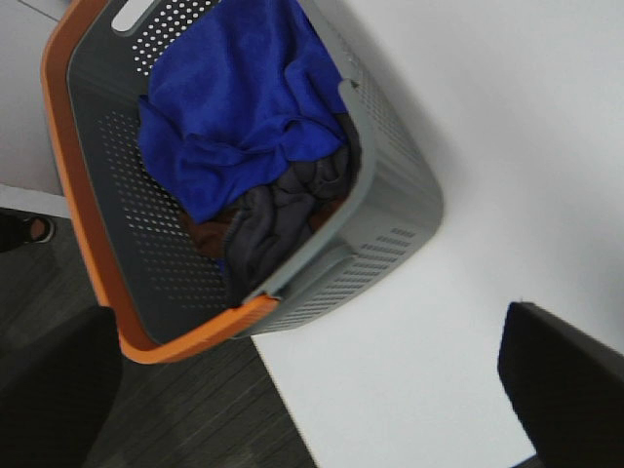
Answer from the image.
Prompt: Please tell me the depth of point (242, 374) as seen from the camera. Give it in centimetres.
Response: approximately 139.3 cm

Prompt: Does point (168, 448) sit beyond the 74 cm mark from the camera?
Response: yes

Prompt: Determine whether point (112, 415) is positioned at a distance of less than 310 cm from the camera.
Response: yes

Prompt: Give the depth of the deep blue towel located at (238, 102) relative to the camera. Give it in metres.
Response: approximately 0.505 m

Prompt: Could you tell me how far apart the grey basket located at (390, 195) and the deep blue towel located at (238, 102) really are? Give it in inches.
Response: approximately 9.7 in

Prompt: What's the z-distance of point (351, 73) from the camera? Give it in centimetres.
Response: approximately 31.5 cm

